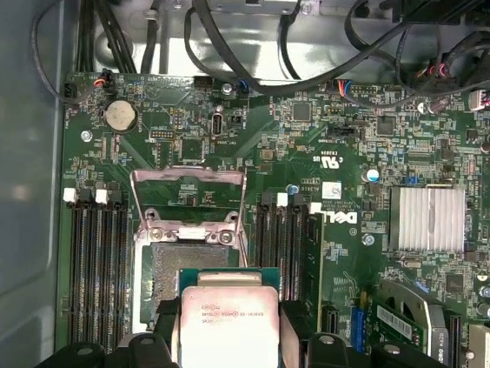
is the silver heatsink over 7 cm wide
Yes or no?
No
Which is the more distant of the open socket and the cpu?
The open socket
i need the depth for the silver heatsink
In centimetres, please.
Approximately 22.6 cm
